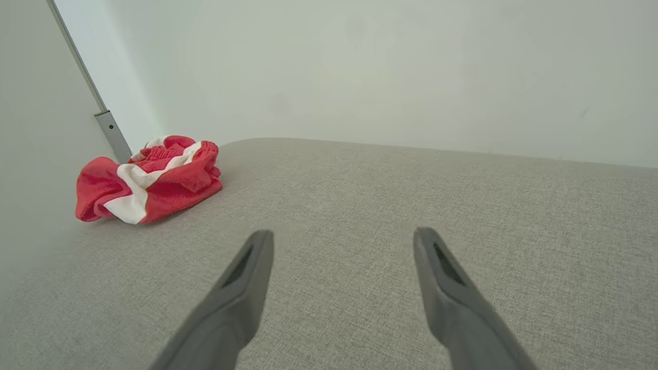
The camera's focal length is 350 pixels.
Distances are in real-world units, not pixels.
Pixel (316, 98) and pixel (477, 249) sit about 58.3 centimetres from each other.
Pixel (90, 104) lies at a distance from pixel (477, 129) of about 105.8 centimetres.
The distance between the lens and pixel (410, 31) is 58.1 centimetres.
Comparing pixel (477, 129) with pixel (90, 104), the nearer to the camera is pixel (477, 129).
In this image, the depth of pixel (316, 98) is roughly 75.7 centimetres.
From the lens, pixel (155, 270) is about 31.4 centimetres away.
